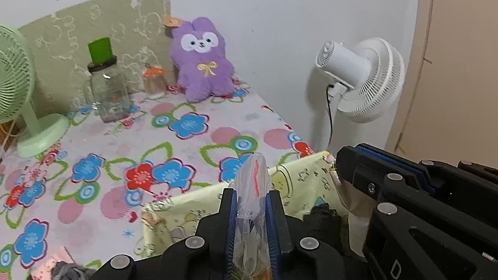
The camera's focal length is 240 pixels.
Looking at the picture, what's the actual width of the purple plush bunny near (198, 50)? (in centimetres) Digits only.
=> 11.9
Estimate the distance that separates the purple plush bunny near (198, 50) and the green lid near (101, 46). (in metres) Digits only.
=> 0.222
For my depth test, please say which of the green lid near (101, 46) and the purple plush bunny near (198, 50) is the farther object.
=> purple plush bunny
